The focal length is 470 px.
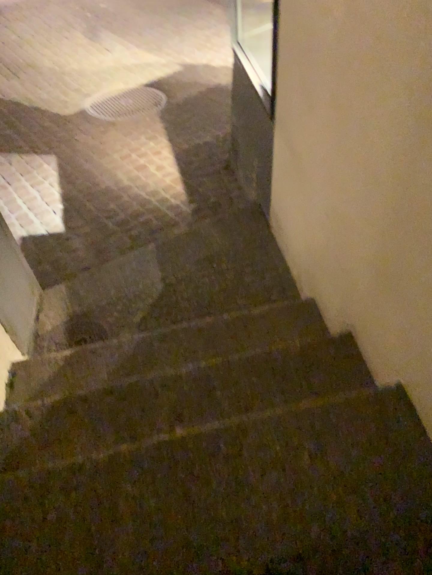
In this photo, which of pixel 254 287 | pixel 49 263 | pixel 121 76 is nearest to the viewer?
pixel 254 287

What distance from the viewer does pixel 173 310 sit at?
2.29 meters

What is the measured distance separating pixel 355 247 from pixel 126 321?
1158 mm

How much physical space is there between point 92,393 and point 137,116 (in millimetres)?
3113

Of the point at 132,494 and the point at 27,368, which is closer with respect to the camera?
the point at 132,494

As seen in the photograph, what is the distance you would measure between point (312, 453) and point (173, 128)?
3.31m

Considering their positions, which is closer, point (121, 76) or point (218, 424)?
point (218, 424)

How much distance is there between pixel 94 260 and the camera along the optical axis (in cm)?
269

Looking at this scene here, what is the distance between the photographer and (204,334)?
2.07 meters

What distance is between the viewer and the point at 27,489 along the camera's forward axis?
4.01ft

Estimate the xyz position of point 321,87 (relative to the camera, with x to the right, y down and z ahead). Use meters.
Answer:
(0.35, -0.64, 1.55)

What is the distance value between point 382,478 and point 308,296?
3.71 ft

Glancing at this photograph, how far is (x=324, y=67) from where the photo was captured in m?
1.50

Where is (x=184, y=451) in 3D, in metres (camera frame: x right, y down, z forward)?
(-0.08, 0.45, 1.26)

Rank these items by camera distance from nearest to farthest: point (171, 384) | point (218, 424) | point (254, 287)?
point (218, 424) → point (171, 384) → point (254, 287)

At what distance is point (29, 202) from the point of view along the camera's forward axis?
125 inches

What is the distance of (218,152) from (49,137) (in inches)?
55.6

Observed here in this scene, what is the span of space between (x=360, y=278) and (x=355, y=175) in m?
0.33

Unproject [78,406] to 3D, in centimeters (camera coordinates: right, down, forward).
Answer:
(-45, 41, 157)

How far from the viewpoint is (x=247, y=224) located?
276 centimetres

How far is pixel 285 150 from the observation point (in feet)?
7.01

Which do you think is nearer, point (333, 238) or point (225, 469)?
point (225, 469)

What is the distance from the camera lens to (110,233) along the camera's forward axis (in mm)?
2898
